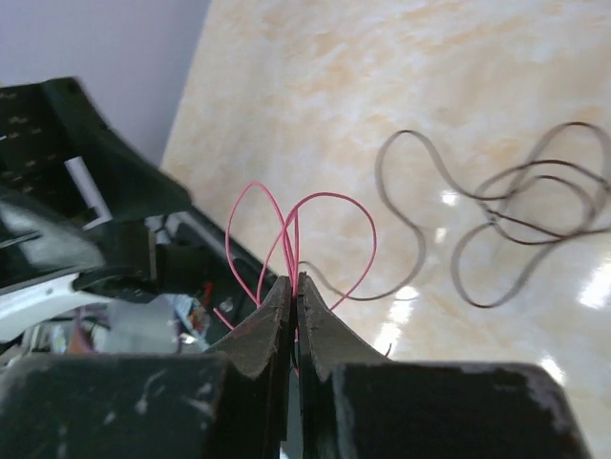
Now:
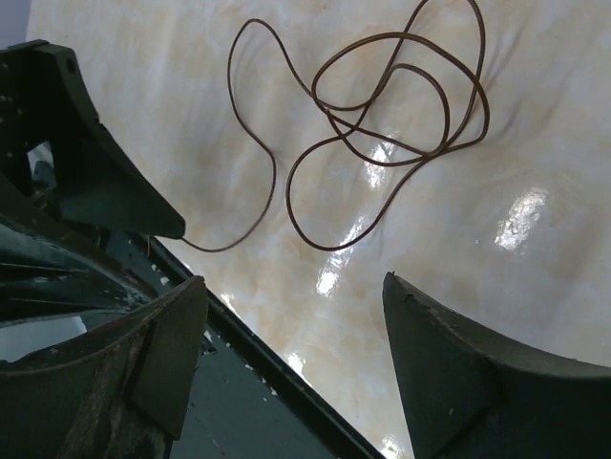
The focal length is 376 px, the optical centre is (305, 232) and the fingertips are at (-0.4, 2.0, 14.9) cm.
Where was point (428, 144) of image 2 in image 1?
[564, 230]
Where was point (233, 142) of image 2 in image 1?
[378, 218]
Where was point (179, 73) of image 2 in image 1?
[326, 160]
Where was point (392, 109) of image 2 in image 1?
[530, 202]
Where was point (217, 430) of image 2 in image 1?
out of view
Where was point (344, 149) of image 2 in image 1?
[487, 230]
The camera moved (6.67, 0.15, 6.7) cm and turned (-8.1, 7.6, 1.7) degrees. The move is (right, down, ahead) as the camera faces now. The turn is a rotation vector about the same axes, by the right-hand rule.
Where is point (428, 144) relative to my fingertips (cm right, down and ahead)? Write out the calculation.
Match in image 1: (564, 230)
Lens distortion: small
Corrected for the turn = (564, 230) rotated by (8.1, -7.6, -1.7) degrees = (498, 172)
Disparity in x = 498 - 428 = 70 px
Pixels from centre = 498 - 305 = 193 px
Depth = (focal length * move right - pixels from centre * move ahead) / disparity = (376 * 6.67 - 193 * 6.7) / 70 = (2507.92 - 1293.1) / 70 = 1214.82 / 70 = 17.4 cm
Right of the camera = (x - centre x) * depth / focal length = (428 - 305) * 17.4 / 376 = 5.7 cm
Down from the camera = (y - centre y) * depth / focal length = (144 - 232) * 17.4 / 376 = -4.1 cm
Offset = (right, down, depth) - fingertips = (5.7, -4.1, 17.4) - (-0.4, 2.0, 14.9) = (6.1, -6.1, 2.5) cm
Between the fingers? no
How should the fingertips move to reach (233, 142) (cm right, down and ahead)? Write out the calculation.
Match in image 1: (378, 218)
Lens distortion: small
Corrected for the turn = (378, 218) rotated by (8.1, -7.6, -1.7) degrees = (327, 163)
Disparity in x = 327 - 233 = 94 px
Pixels from centre = 327 - 305 = 22 px
Depth = (focal length * move right - pixels from centre * move ahead) / disparity = (376 * 6.67 - 22 * 6.7) / 94 = (2507.92 - 147.4) / 94 = 2360.52 / 94 = 25.1 cm
Right of the camera = (x - centre x) * depth / focal length = (233 - 305) * 25.1 / 376 = -4.8 cm
Down from the camera = (y - centre y) * depth / focal length = (142 - 232) * 25.1 / 376 = -6.0 cm
Offset = (right, down, depth) - fingertips = (-4.8, -6.0, 25.1) - (-0.4, 2.0, 14.9) = (-4.4, -8.0, 10.2) cm
Between the fingers? no
